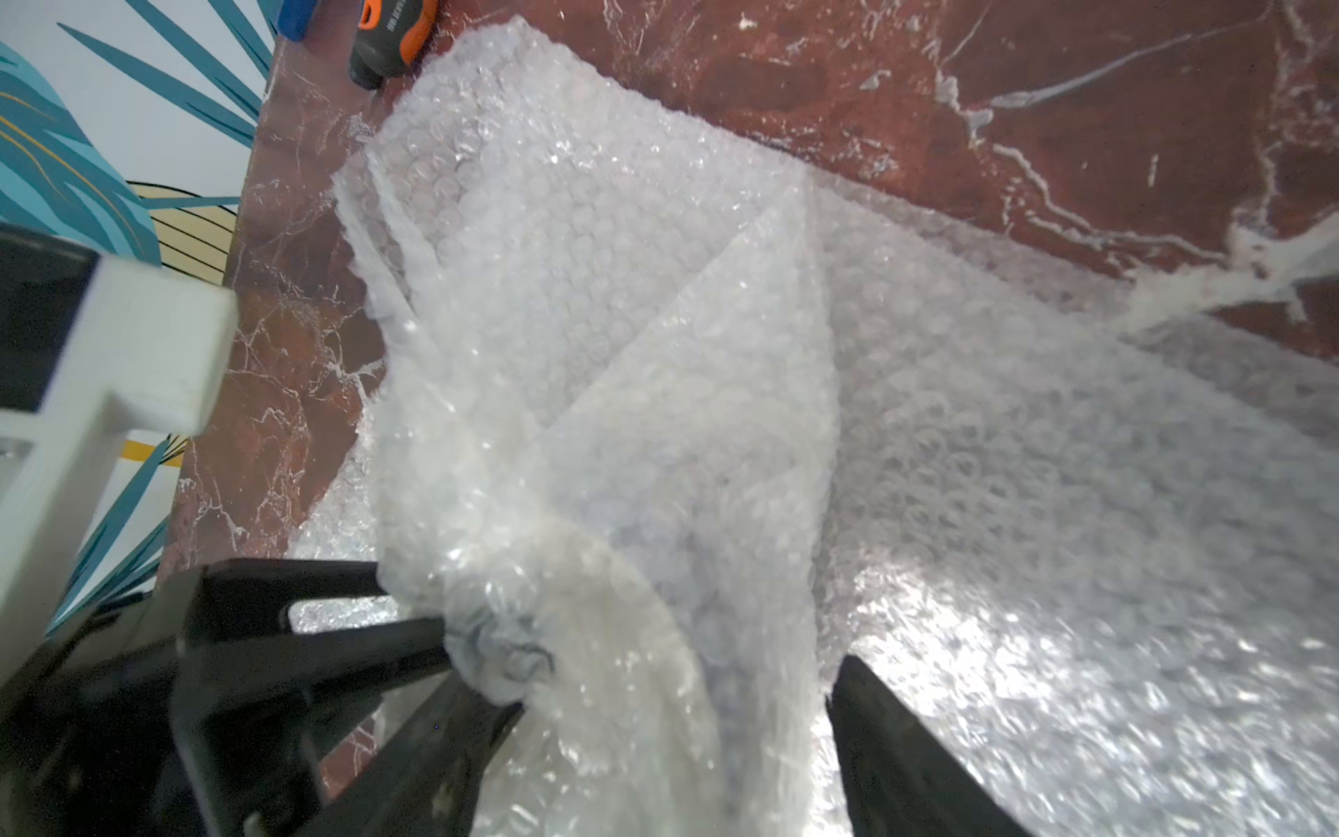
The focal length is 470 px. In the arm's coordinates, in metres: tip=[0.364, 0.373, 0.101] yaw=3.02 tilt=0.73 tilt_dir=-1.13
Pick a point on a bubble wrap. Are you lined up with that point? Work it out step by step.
Bubble wrap: at (862, 446)
Spot straight below the gripper: (761, 591)
Error right in the picture ≈ 0.036 m
Error up in the picture ≈ 0.049 m
Picture right, in the arm's axes = (cos(yaw), sin(yaw)) = (cos(3.02), sin(3.02)) = (-0.993, 0.121)
Picture up, in the arm's axes = (-sin(yaw), cos(yaw)) = (-0.121, -0.993)
Move = error right × picture right + error up × picture up = 0.036 × (-0.993, 0.121) + 0.049 × (-0.121, -0.993) = (-0.042, -0.044) m
New position = tip + move = (0.364, 0.373) + (-0.042, -0.044) = (0.322, 0.329) m
Length of the move = √((-0.042)² + (-0.044)²) = 0.061 m
Lined up (within 0.02 m)? 0.061 ≥ 0.02, so no
